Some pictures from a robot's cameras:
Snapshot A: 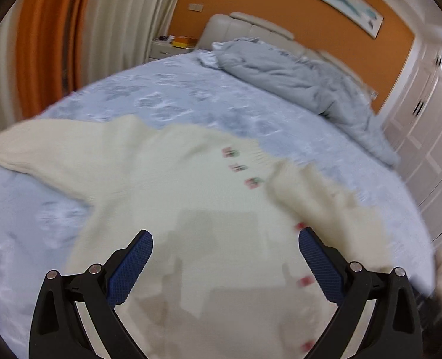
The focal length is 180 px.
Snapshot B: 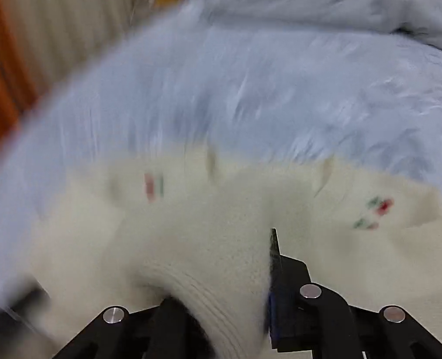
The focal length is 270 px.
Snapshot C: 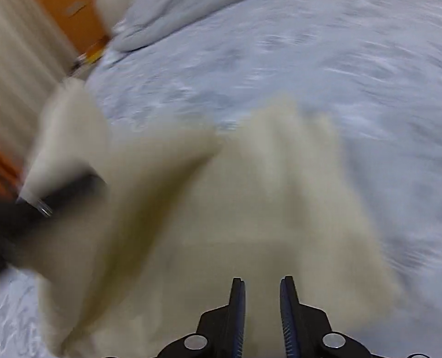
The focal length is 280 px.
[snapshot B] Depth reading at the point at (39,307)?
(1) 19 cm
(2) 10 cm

1

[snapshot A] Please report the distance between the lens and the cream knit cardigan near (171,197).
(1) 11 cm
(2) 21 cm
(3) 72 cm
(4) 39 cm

2

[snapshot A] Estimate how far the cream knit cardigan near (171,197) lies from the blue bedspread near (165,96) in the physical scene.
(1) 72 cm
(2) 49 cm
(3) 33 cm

3

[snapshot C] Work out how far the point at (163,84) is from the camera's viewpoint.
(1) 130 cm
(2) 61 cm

2

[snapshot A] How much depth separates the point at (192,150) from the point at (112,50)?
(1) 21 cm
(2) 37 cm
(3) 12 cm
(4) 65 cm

4

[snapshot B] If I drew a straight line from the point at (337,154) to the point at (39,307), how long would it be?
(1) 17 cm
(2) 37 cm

2

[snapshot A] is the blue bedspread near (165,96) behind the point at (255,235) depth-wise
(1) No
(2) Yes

2

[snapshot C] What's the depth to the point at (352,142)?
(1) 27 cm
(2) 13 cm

1

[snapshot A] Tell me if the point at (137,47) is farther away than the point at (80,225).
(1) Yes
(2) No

1

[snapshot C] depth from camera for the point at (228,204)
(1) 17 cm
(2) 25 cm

2

